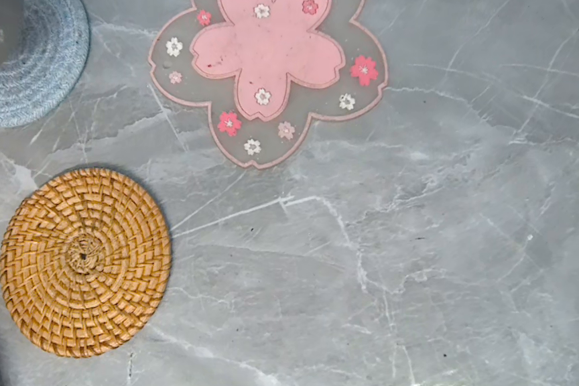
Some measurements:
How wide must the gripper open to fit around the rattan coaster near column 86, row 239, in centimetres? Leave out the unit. 10.6
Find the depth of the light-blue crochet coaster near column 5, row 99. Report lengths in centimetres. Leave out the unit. 30.2
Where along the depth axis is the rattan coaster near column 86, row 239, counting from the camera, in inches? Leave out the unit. 11.0
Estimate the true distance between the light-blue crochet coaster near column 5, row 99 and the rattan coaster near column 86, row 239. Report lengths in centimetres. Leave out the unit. 10.8
